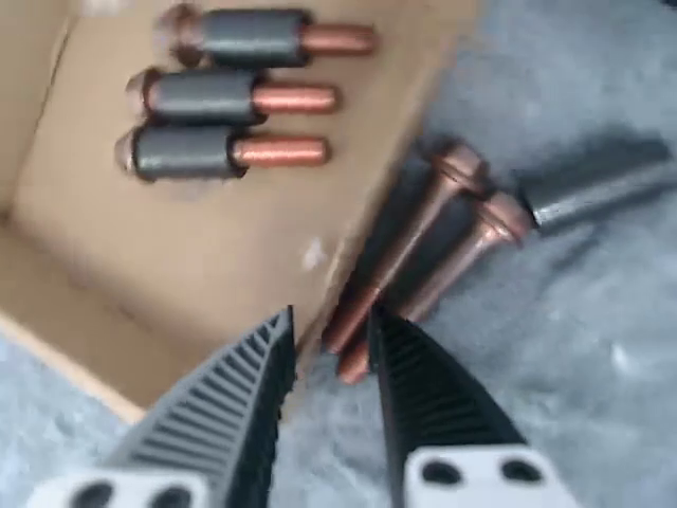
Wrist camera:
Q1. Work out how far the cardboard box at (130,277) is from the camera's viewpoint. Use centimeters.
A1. around 18.2 centimeters

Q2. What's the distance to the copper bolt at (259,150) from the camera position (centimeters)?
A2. around 15.5 centimeters

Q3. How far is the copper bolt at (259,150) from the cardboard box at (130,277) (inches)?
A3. around 2.9 inches

